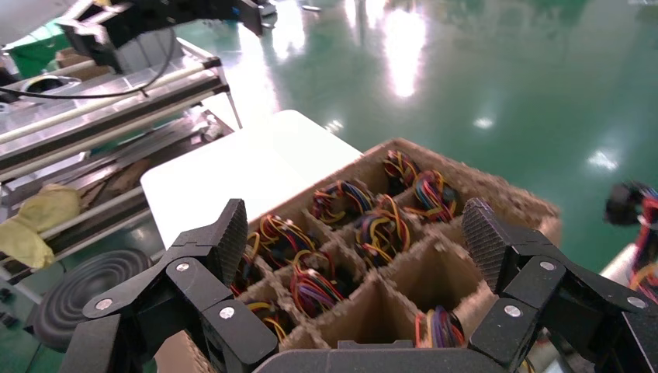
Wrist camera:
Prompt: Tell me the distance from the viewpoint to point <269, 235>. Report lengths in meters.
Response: 0.44 m.

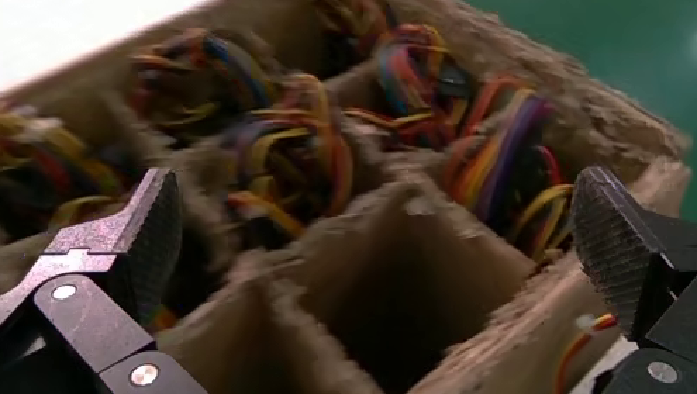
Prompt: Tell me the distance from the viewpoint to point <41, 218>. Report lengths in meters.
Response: 0.32 m.

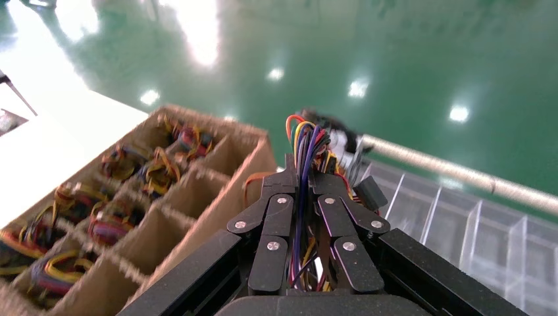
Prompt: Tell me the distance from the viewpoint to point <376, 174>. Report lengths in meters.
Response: 0.66 m.

